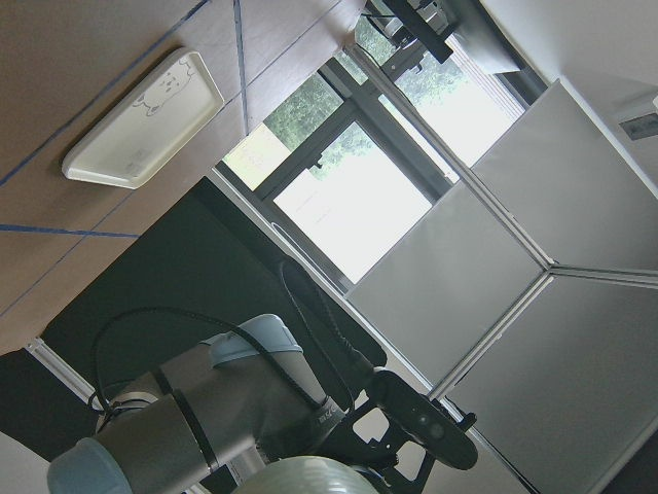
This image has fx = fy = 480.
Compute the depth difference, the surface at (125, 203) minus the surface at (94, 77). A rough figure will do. Looks like 18 inches.
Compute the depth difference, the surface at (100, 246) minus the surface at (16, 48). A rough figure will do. Looks like 27 inches.
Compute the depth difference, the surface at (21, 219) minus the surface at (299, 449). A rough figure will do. Looks like 7 inches.
